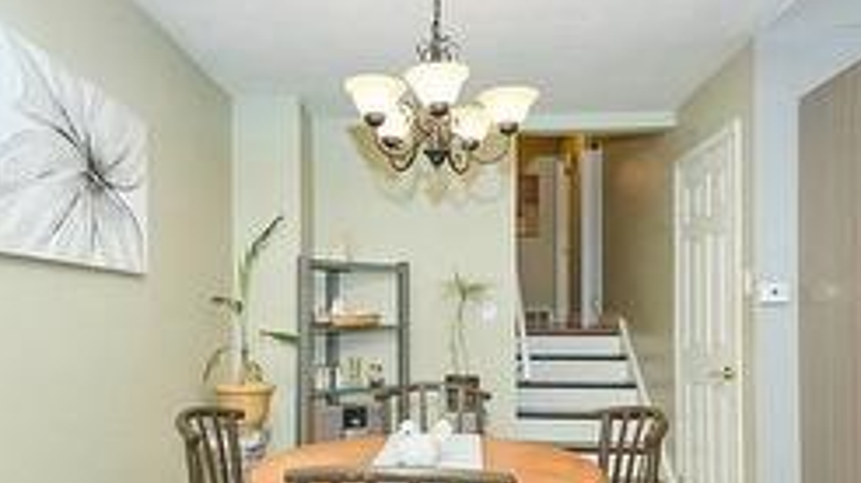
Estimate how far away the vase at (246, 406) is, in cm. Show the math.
Opposite edges: (215, 398), (273, 398)
Real size ≈ 28.0 cm
Apparent size = 273 - 215 = 58 px
Focal length ≈ 700 px
Depth = focal length · real size / apparent size = 700 · 28.0 / 58 = 337.9 cm
